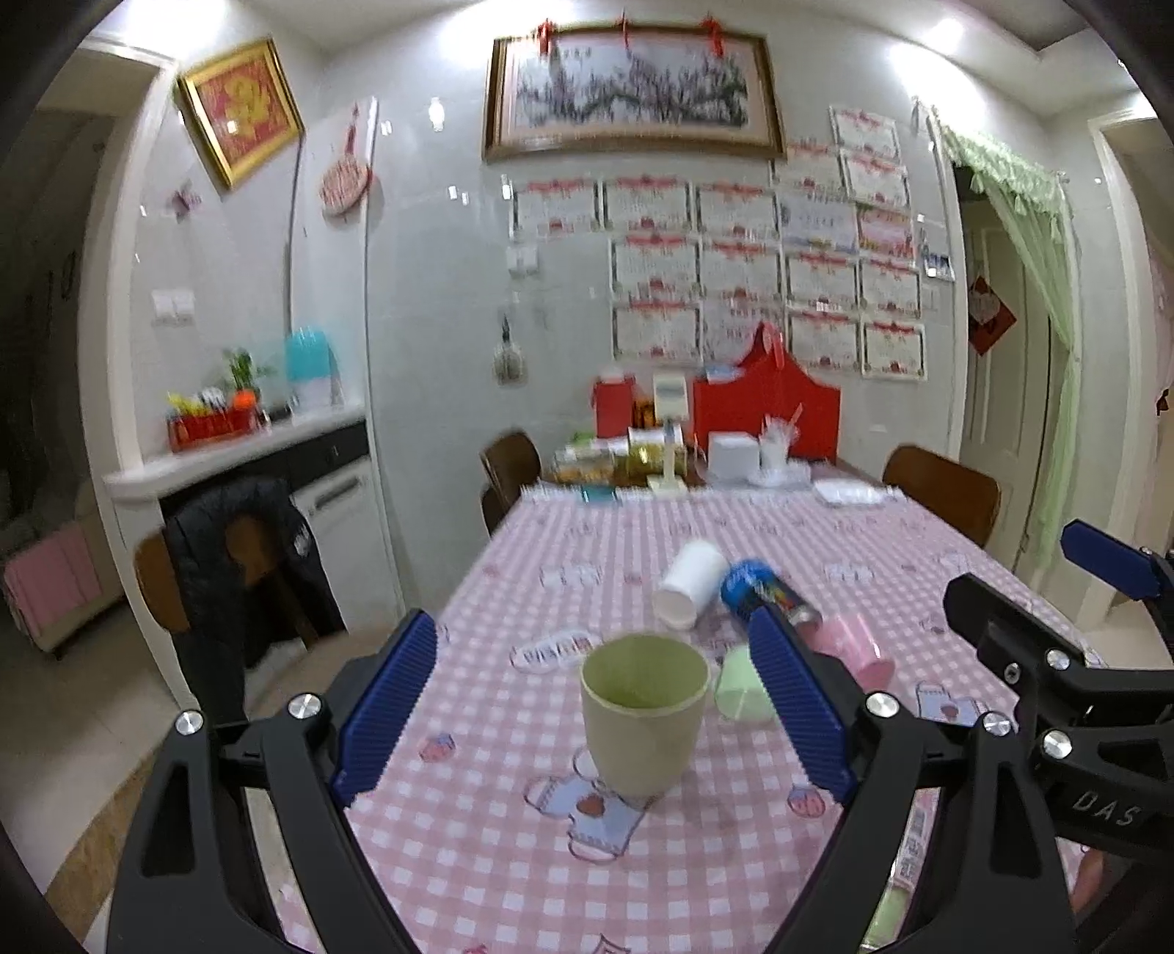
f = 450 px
Input: open gripper how much for the white paper cup near (690, 584)? [cm]
Output: Around 6 cm.
Input: Please identify which of the pale green cup near (646, 687) and the dark can is nearest the camera.
Output: The pale green cup.
Input: how far away is the pink cup near (845, 637) from the camera in this shot
[cm]
Output: Around 34 cm.
Input: What's the depth to the white paper cup near (690, 584)? [cm]
Output: Around 46 cm.
